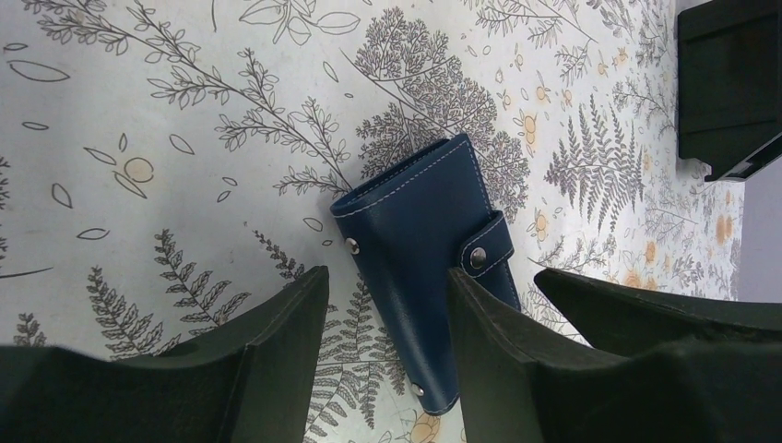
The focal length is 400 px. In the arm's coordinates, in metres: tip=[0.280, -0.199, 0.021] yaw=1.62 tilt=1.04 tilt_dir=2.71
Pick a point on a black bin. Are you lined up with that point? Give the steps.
Black bin: at (729, 82)
Where the gripper would land if lowered straight down: (383, 275)
Offset right in the picture ~ 0.376 m
Offset up in the picture ~ 0.153 m
Picture right, in the arm's axes = (cos(yaw), sin(yaw)) = (cos(1.62), sin(1.62)) = (-0.049, 0.999)
Picture up, in the arm's axes = (-sin(yaw), cos(yaw)) = (-0.999, -0.049)
Move = offset right * picture right + offset up * picture up = 0.376 * (-0.049, 0.999) + 0.153 * (-0.999, -0.049) = (-0.171, 0.368) m
New position = tip + move = (0.280, -0.199) + (-0.171, 0.368) = (0.109, 0.169) m
Length of the move = sqrt((-0.171)**2 + 0.368**2) = 0.406 m
Lined up (within 0.02 m)? 0.406 >= 0.02, so no
